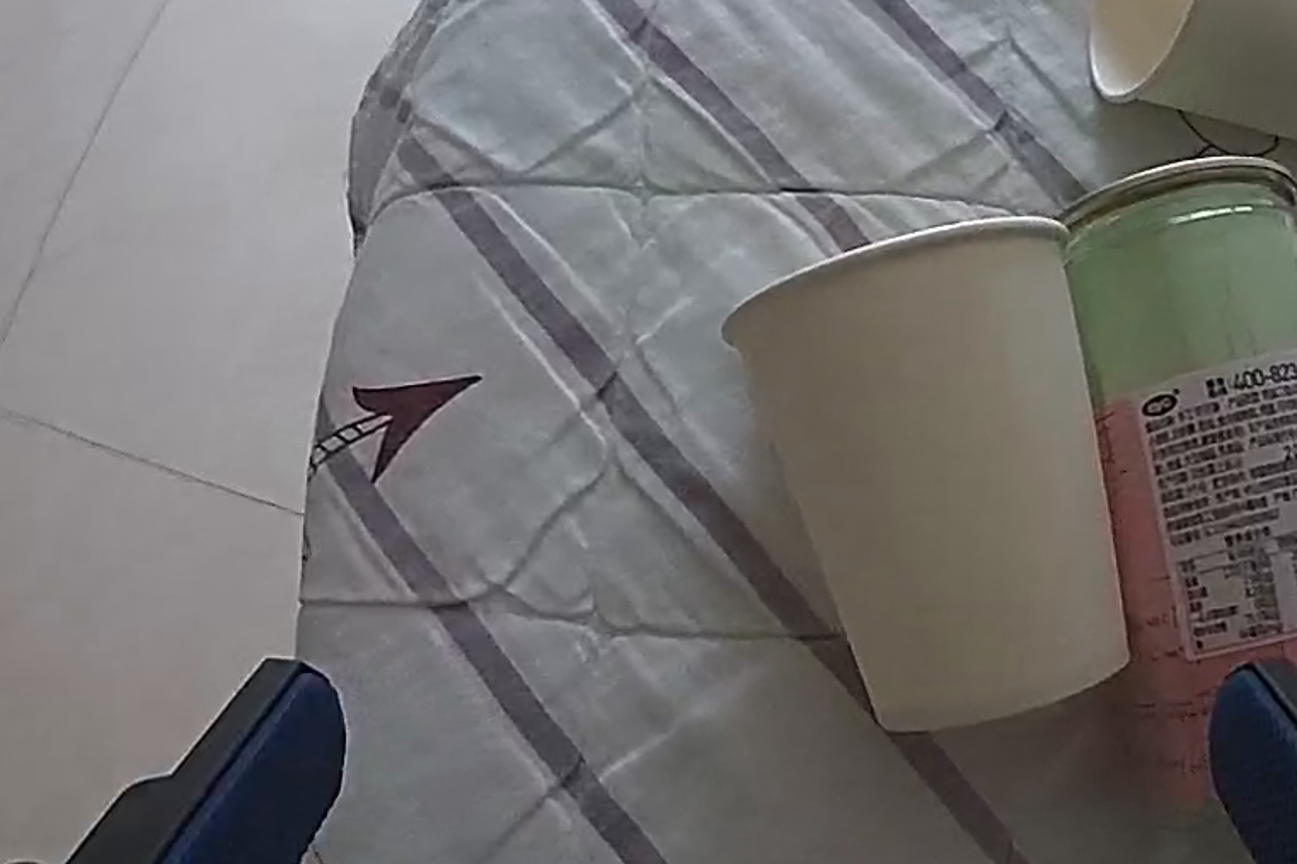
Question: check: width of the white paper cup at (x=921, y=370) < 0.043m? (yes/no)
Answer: no

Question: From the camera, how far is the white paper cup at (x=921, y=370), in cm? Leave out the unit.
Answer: 18.7

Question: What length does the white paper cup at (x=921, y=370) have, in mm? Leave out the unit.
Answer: 89

